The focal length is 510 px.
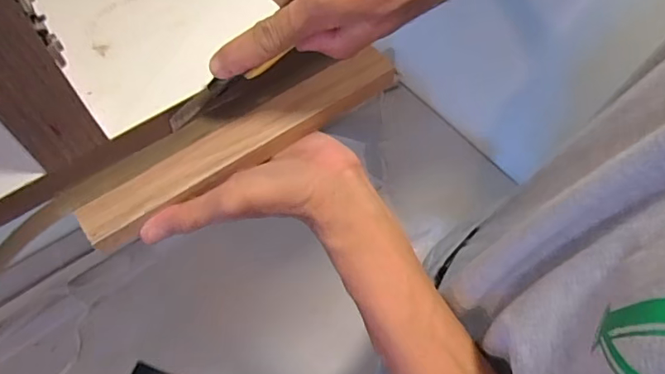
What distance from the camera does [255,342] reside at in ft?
2.804

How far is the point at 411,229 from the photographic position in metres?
0.939

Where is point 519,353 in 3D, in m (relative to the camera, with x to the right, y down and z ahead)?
(0.099, 0.089, 0.269)

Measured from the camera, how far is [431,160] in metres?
1.030

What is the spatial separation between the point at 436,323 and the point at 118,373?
72.7 centimetres

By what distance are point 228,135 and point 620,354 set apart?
250mm

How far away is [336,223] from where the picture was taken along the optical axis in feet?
1.032

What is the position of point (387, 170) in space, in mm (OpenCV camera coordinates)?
(111, -32, 1018)

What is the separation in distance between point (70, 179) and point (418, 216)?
0.753 metres

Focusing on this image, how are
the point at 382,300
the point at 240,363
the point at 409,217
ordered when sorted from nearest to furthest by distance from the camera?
1. the point at 382,300
2. the point at 240,363
3. the point at 409,217

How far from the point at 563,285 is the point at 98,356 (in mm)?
843

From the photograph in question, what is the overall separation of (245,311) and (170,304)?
0.415ft

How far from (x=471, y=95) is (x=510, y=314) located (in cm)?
76.8

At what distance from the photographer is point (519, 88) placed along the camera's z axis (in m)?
0.947

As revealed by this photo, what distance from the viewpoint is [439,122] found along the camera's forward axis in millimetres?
1045

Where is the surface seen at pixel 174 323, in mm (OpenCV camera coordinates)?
(-266, 231, 854)

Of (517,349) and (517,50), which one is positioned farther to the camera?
(517,50)

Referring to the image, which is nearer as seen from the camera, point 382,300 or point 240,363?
point 382,300

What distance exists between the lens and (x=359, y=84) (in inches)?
14.06

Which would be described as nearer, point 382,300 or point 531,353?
point 531,353

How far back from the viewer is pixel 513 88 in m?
0.952

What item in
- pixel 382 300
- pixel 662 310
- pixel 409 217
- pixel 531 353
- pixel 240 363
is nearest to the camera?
pixel 662 310

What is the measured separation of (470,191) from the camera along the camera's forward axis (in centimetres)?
101.2
